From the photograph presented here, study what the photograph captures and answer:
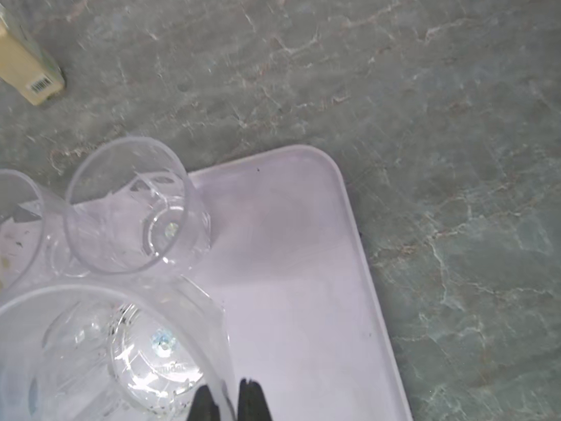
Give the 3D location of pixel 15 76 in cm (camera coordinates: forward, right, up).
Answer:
(28.9, -25.2, 11.9)

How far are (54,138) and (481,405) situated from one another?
40.9 centimetres

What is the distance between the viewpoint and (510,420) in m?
0.241

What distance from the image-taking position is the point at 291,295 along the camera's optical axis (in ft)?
0.868

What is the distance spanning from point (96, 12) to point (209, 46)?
0.492 ft

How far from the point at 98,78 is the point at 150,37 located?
0.226 ft

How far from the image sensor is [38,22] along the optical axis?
361mm

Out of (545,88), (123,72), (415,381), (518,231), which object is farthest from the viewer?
(123,72)

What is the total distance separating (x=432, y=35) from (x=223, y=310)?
27.8 centimetres

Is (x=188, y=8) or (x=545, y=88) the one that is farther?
(x=188, y=8)

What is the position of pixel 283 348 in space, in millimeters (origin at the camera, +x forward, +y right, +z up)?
(255, 0, -94)

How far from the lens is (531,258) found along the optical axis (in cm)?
26.5

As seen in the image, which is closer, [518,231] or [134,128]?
[518,231]

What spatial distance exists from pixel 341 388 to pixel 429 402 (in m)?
0.055

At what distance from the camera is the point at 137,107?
12.63 inches

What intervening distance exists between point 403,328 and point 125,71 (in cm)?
33.0

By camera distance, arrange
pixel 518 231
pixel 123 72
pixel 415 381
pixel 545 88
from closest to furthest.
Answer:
1. pixel 415 381
2. pixel 518 231
3. pixel 545 88
4. pixel 123 72

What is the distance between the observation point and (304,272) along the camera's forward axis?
0.268m

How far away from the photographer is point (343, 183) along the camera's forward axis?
0.272 meters

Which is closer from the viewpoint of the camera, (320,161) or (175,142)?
(320,161)

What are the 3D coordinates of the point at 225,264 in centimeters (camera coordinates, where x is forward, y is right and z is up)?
(27.4, -4.6, -4.0)

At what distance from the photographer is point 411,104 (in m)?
0.301

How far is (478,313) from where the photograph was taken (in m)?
0.258
